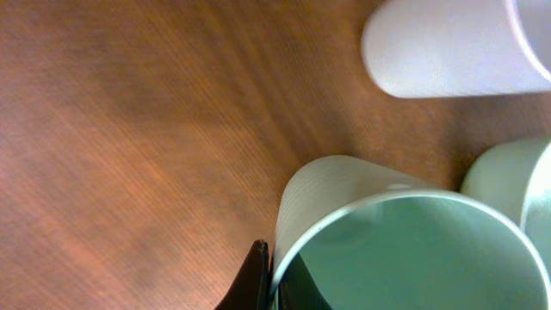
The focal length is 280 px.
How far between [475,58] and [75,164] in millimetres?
167

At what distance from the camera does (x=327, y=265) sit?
14.4 centimetres

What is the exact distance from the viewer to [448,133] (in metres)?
0.201

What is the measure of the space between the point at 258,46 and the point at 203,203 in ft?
0.285

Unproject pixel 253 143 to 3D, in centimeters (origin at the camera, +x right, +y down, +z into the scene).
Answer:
(-1.2, -0.7, 14.9)

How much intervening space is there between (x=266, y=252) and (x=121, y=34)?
0.382 ft

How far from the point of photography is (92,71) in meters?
0.122

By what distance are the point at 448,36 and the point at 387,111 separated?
0.077 meters

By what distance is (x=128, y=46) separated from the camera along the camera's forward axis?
0.417 ft

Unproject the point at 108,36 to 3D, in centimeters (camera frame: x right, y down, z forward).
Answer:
(-7.5, -5.3, 12.4)

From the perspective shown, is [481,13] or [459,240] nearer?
[481,13]

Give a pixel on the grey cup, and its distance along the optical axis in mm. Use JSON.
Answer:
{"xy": [448, 43], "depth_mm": 107}

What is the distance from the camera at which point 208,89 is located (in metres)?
0.140

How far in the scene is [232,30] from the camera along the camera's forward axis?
144 mm

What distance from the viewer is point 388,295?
0.127 meters

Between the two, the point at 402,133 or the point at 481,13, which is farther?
the point at 402,133

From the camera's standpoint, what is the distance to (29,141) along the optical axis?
4.52 inches

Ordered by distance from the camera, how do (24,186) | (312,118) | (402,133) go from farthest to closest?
(402,133), (312,118), (24,186)
